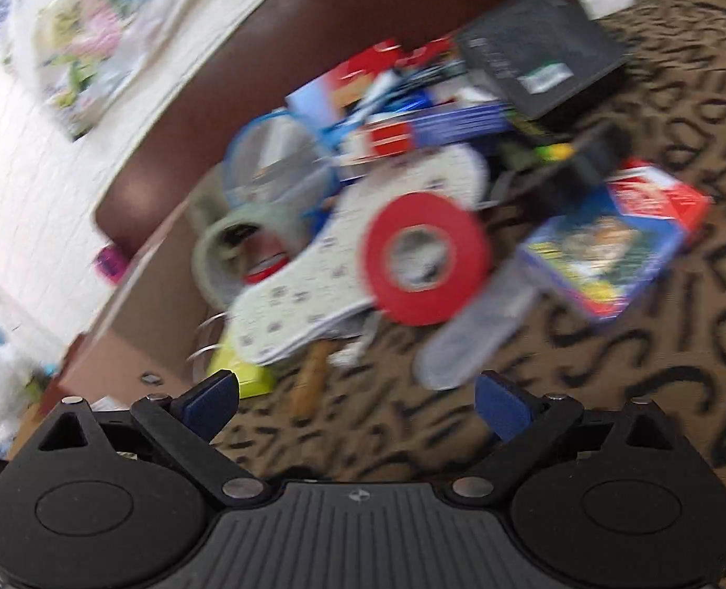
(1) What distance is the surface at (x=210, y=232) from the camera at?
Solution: Around 283 mm
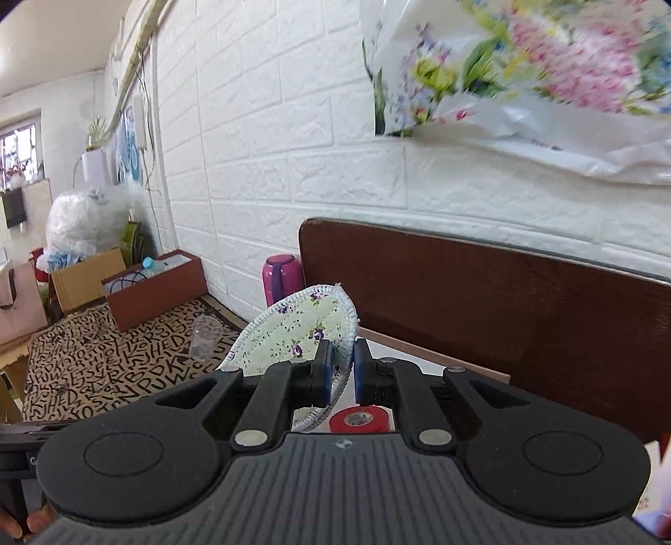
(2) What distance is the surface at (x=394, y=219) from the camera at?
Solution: Around 341 mm
